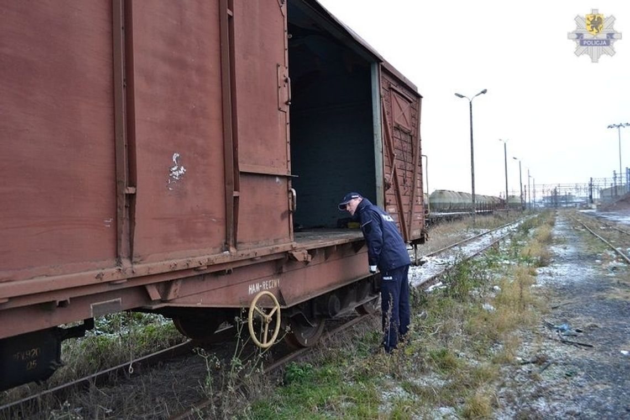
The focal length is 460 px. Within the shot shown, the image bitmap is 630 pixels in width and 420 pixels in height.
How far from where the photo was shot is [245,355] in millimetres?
5609

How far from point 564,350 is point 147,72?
545 centimetres

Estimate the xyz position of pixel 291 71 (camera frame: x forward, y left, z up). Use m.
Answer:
(8.20, 0.41, 2.45)

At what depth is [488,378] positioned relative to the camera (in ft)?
15.0

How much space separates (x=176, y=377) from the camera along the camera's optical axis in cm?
477

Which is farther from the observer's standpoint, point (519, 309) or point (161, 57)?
point (519, 309)

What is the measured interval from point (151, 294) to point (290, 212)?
1797 mm

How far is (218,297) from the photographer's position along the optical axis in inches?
139

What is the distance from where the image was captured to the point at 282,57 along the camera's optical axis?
4.44 metres

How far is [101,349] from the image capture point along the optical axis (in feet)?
17.2

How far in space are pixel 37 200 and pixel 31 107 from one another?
0.45 m

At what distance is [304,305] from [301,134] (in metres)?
4.19

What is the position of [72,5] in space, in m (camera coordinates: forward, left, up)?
(2.44, 1.28, 1.07)

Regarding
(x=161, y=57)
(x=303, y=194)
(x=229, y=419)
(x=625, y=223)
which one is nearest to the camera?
(x=161, y=57)

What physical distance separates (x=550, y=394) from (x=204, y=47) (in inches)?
167

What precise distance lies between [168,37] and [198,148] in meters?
0.76

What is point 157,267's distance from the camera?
9.24ft

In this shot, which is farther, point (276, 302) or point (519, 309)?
point (519, 309)

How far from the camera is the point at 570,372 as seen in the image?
188 inches

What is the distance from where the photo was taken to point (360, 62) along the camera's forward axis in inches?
299

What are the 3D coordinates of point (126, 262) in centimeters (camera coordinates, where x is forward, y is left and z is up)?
(268, 109, -30)

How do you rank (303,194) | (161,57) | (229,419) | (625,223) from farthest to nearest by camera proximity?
1. (625,223)
2. (303,194)
3. (229,419)
4. (161,57)
